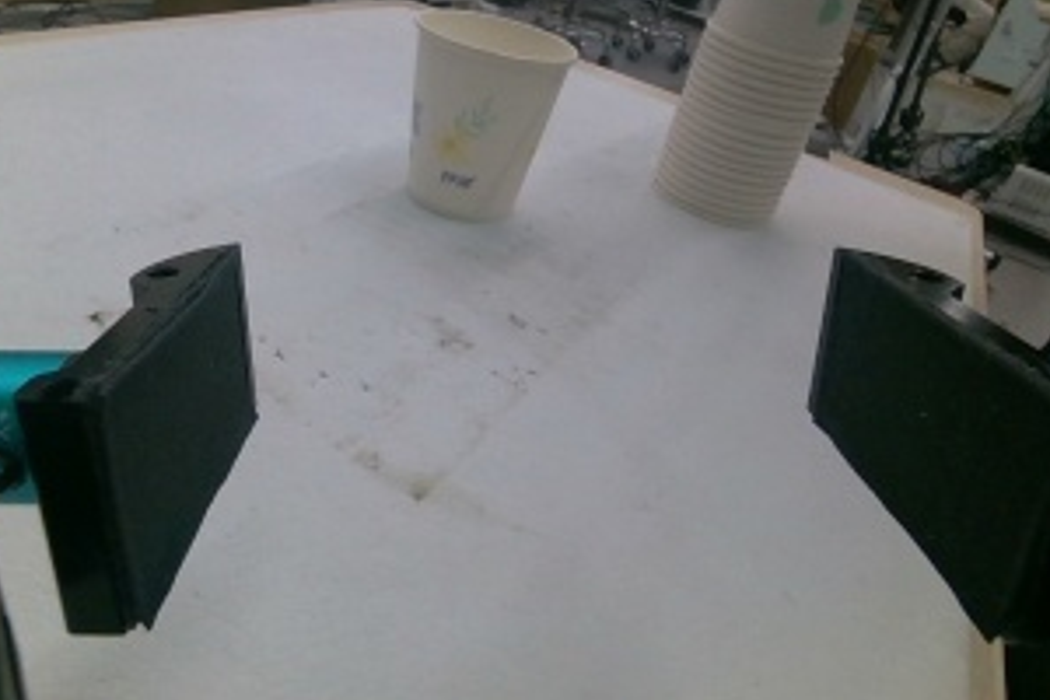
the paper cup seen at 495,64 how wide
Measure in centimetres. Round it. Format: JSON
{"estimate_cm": 6}
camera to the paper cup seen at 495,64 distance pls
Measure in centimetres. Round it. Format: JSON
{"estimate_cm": 31}
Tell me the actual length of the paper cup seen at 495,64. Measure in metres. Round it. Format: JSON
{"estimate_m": 0.10}
